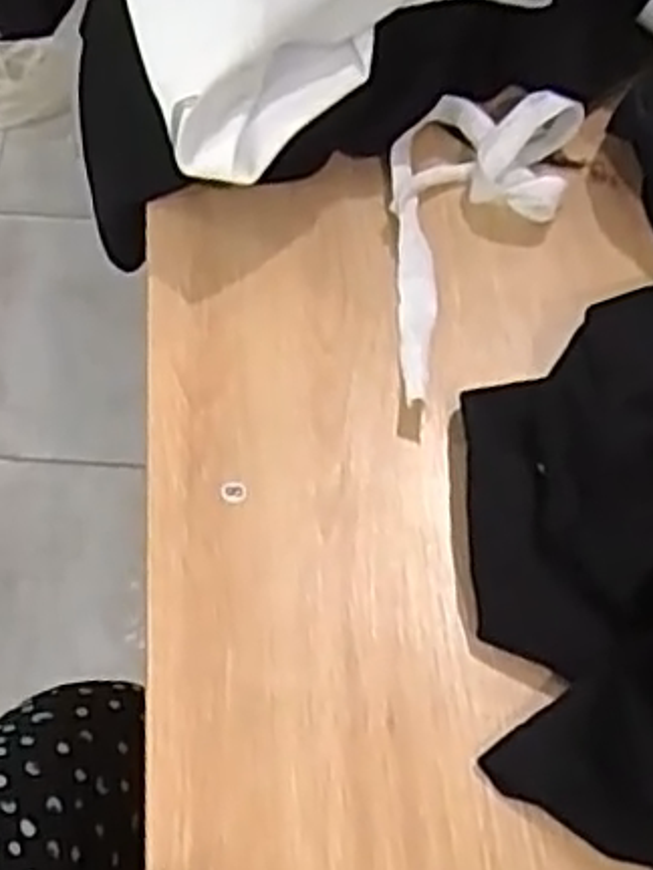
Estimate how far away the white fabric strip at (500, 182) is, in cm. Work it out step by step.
Edge pixels: (583, 110), (399, 375)
Physical span: about 16.7 cm
Span in the image = sqrt((583 - 399)^2 + (375 - 110)^2) = 323 px
Focal length: about 1130 px
Distance from the camera = focal length * physical span / span in the image = 1130 * 16.7 / 323 = 58.4 cm
